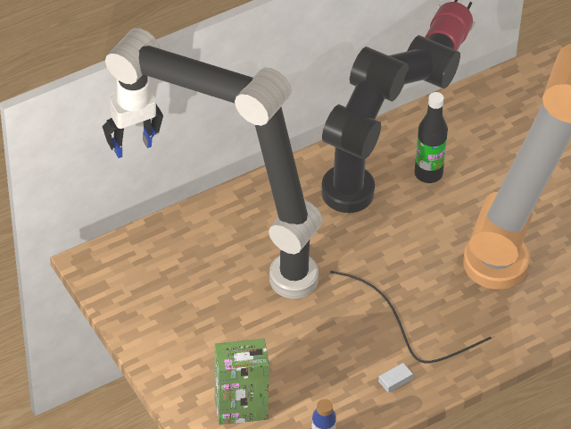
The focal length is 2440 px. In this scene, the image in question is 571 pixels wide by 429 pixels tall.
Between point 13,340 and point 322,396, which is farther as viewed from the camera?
point 13,340

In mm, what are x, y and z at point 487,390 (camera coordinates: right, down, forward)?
(393, 341, 4752)

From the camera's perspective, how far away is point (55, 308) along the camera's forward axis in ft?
17.463

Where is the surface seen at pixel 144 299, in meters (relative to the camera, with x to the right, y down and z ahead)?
(-0.280, 0.170, 4.873)

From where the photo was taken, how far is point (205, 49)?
496.9 cm

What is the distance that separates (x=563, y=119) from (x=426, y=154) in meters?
0.576

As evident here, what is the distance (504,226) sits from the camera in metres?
4.791

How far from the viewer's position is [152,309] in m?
4.858

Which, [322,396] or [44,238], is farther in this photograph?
[44,238]

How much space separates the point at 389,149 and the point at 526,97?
33.6 centimetres

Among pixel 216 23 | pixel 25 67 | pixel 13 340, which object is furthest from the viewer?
pixel 25 67

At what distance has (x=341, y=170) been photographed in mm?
4962

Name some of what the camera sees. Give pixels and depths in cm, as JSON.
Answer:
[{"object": "bottle", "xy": [324, 416], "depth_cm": 458.3}]

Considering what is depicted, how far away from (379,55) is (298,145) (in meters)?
0.530

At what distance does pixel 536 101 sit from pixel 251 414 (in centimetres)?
103.4

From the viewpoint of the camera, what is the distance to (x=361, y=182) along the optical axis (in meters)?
5.005

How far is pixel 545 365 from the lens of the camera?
4806 mm

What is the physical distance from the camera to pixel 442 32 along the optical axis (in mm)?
5060
